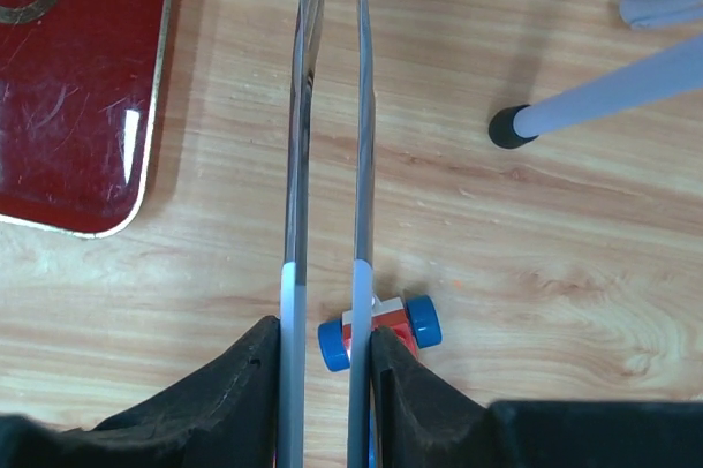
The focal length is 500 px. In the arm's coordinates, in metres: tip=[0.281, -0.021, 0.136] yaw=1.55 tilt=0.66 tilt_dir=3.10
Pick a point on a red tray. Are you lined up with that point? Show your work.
Red tray: pixel (13, 78)
Spot straight below the gripper: (332, 255)
Error right in the picture ≈ -0.158 m
Error up in the picture ≈ 0.092 m
Picture right, in the arm's axes = (cos(yaw), sin(yaw)) = (cos(1.55), sin(1.55)) = (0.021, 1.000)
Picture up, in the arm's axes = (-sin(yaw), cos(yaw)) = (-1.000, 0.021)
Move = error right × picture right + error up × picture up = -0.158 × (0.021, 1.000) + 0.092 × (-1.000, 0.021) = (-0.095, -0.156) m
Goal = tip + move = (0.281, -0.021) + (-0.095, -0.156) = (0.186, -0.177) m
Length of the move = √((-0.095)² + (-0.156)²) = 0.183 m
Lined up (within 0.02 m)? 0.183 ≥ 0.02, so no
